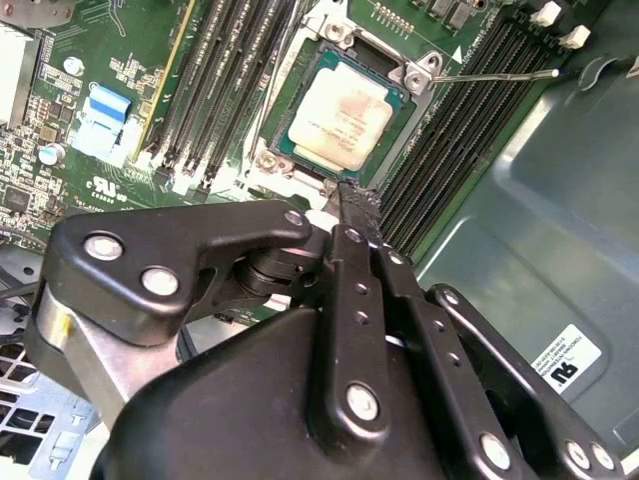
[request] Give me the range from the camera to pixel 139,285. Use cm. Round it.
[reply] around 7 cm
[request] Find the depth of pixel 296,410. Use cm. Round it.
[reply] around 6 cm
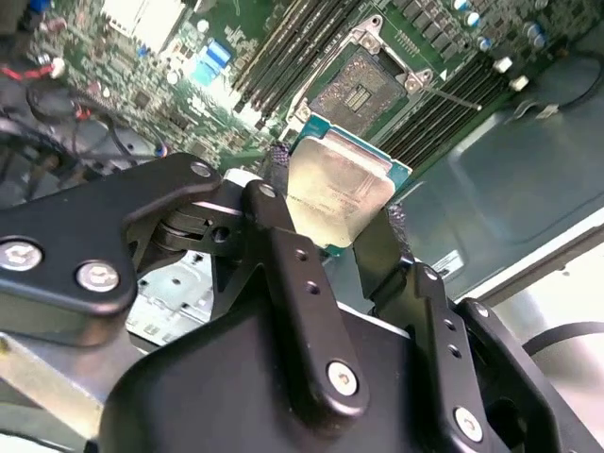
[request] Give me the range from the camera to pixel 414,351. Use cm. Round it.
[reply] around 9 cm
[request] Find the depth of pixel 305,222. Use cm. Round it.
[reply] around 16 cm
